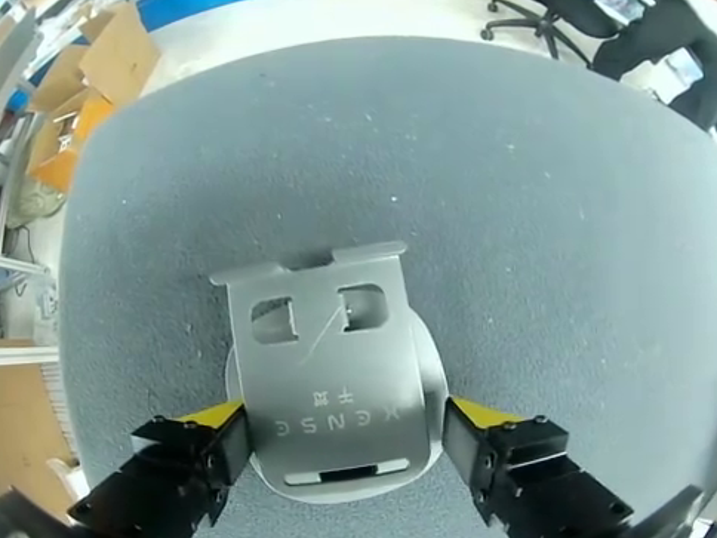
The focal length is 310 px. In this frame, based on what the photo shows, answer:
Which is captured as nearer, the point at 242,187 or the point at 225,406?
the point at 225,406

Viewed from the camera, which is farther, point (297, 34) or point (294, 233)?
point (297, 34)

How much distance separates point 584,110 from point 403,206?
0.163 metres

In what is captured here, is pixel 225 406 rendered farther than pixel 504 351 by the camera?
No

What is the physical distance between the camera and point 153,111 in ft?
0.460

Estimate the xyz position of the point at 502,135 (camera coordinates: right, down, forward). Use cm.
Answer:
(7.6, -7.2, 14.3)

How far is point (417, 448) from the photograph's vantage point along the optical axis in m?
0.090

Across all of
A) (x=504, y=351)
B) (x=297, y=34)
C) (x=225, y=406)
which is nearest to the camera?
(x=225, y=406)

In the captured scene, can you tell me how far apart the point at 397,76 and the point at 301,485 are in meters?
0.195

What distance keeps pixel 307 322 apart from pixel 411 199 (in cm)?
7.0

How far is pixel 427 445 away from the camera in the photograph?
0.091 m

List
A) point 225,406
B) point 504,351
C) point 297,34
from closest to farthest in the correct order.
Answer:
1. point 225,406
2. point 504,351
3. point 297,34

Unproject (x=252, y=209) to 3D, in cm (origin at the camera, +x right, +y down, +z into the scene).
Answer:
(-4.6, -2.6, 12.9)

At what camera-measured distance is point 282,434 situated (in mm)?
90

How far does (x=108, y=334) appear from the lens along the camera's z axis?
0.115 m

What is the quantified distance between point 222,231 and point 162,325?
50mm

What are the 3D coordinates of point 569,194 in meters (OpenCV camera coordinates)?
(0.114, -0.042, 0.138)

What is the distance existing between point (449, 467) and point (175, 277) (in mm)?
147

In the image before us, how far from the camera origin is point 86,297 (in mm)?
118

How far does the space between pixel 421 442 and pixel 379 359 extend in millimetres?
32

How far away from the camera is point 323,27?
42.88 inches

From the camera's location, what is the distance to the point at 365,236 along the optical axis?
0.422 ft

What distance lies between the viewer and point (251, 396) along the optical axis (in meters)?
0.093
